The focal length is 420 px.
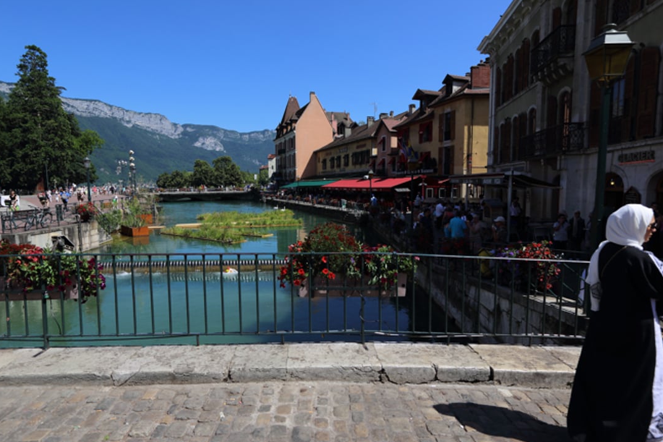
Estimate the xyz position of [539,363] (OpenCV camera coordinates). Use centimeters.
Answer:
(217, 149, 437)

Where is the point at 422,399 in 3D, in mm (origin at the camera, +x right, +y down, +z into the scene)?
(852, 1672, 3890)

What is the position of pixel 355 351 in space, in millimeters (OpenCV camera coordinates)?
(265, 1461, 4642)

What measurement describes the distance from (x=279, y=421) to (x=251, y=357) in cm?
111

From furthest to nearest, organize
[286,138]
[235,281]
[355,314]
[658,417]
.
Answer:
[286,138] → [235,281] → [355,314] → [658,417]

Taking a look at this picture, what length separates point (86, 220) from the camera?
2341 centimetres

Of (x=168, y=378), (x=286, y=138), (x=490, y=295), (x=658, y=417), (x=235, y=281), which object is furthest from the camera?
(x=286, y=138)

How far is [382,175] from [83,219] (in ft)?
97.4

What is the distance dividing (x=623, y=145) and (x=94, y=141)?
7219 cm

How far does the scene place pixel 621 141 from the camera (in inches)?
481

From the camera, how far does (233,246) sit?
24453 mm

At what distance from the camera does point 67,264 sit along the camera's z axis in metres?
5.19

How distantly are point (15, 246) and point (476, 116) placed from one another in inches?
1180

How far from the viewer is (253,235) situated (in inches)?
1131

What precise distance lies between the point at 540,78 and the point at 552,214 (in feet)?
17.4

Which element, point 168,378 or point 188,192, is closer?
point 168,378

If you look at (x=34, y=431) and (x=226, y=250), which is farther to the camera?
(x=226, y=250)

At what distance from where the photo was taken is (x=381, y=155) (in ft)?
150

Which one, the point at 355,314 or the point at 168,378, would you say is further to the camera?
the point at 355,314

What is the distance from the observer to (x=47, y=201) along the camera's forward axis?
36307mm

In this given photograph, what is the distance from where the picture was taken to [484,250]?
10049 millimetres

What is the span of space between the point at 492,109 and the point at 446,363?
22.4m

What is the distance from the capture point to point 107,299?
13.6m
